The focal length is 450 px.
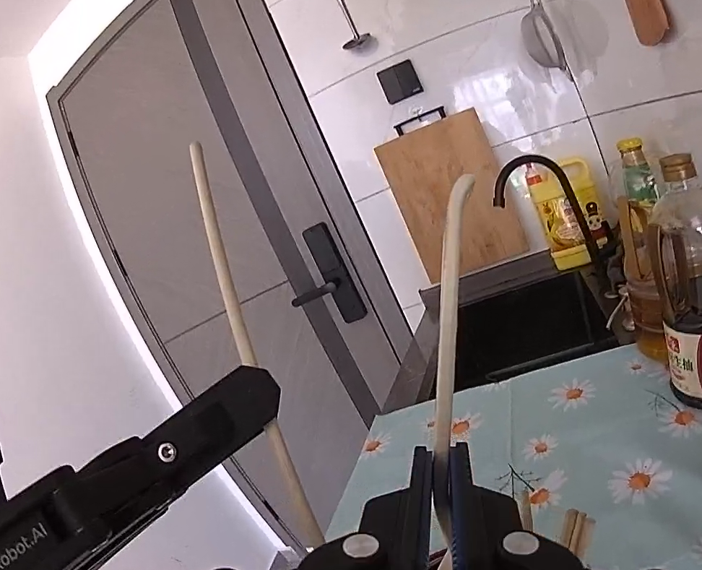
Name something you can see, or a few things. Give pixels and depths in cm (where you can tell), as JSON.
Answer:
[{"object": "daisy-print bench cloth", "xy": [622, 448], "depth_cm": 35.9}, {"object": "cream plastic spoon", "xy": [445, 376]}]

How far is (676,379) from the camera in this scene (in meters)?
0.370

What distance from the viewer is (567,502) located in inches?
13.28

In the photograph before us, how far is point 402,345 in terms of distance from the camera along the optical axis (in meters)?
1.208

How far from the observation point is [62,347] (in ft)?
4.068

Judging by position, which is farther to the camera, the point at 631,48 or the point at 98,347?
the point at 98,347

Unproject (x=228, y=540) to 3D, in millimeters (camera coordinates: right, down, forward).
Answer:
(-529, 969, 1496)

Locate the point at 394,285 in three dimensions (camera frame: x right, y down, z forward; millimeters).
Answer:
(113, 2, 1156)

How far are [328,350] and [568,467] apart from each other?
0.957 meters

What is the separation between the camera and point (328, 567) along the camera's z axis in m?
0.067

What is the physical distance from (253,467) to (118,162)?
1192 millimetres

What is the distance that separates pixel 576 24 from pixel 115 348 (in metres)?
1.613

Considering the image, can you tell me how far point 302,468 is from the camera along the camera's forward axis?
149.5cm

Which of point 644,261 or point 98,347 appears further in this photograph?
point 98,347

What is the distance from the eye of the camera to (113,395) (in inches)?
53.28

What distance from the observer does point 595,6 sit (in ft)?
1.602

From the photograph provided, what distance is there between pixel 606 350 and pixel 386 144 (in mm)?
694

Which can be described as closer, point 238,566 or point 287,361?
point 287,361
